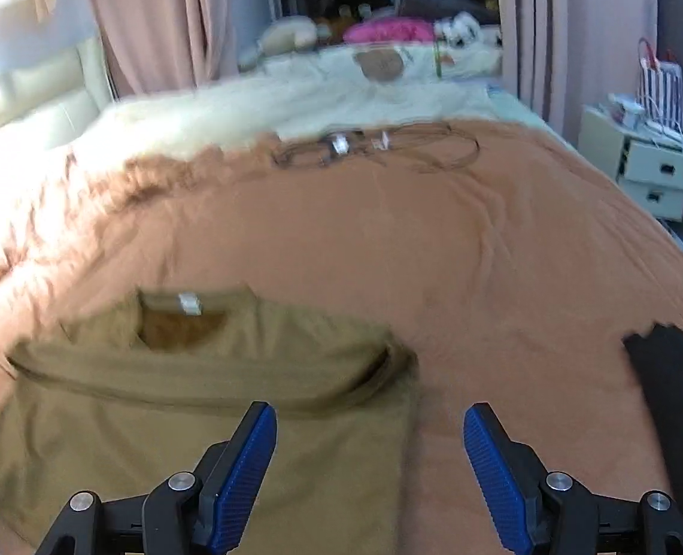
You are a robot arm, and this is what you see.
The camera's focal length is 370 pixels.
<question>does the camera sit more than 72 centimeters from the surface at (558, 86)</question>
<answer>Yes.</answer>
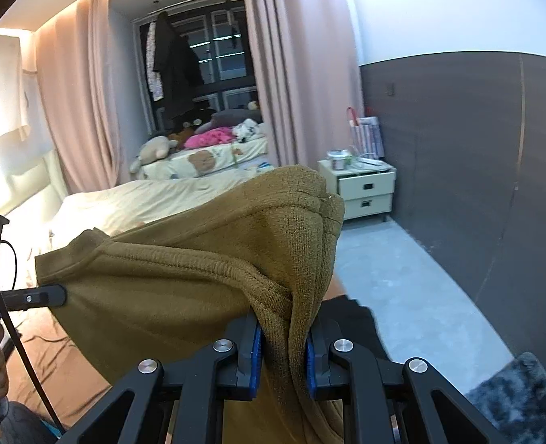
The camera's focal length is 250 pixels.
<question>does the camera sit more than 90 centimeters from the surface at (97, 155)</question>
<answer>Yes.</answer>
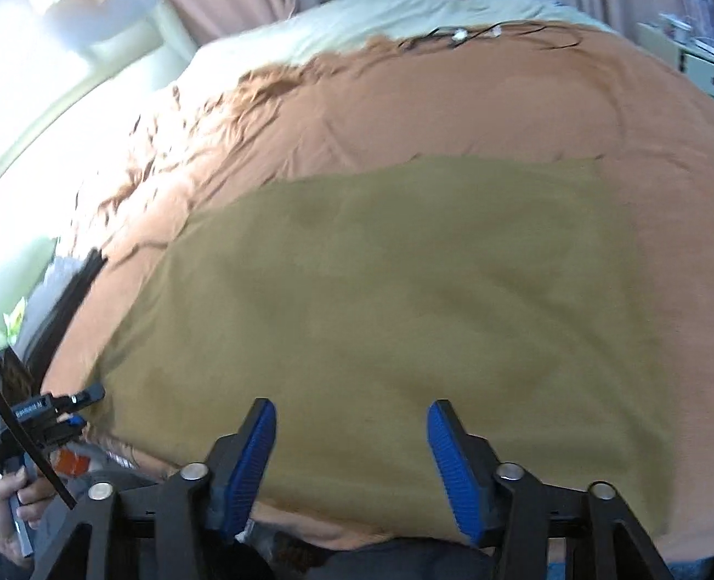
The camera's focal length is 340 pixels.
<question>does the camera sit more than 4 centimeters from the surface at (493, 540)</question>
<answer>Yes.</answer>
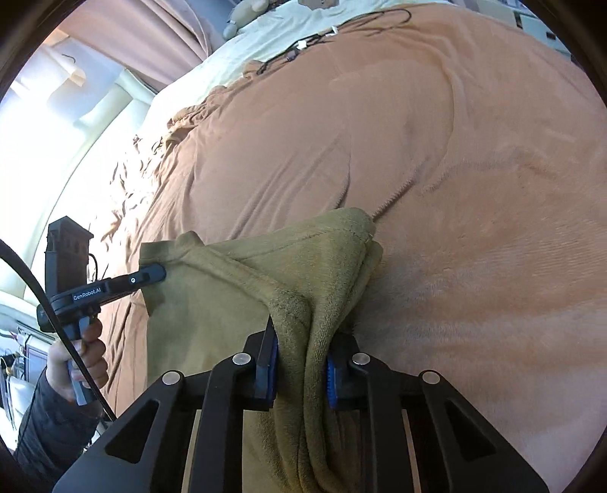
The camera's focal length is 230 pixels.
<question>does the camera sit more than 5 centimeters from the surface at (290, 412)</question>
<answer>Yes.</answer>
